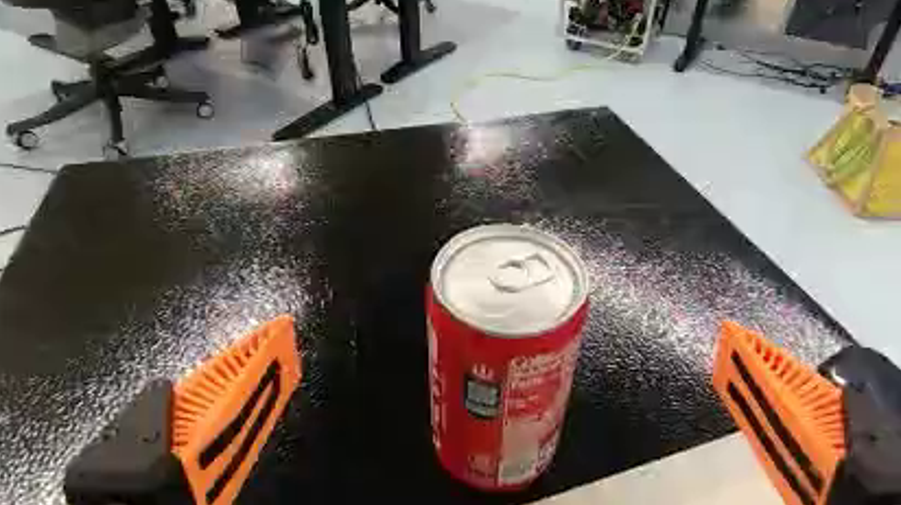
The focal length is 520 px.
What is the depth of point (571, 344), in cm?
18.0
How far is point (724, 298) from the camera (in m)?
0.33
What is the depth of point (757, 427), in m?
0.15
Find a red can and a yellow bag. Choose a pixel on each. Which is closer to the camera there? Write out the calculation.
Red can: at (508, 285), depth: about 17.7 cm
Yellow bag: at (871, 156), depth: about 180.9 cm
Depths: 17.7 < 180.9
Closer to the camera: red can
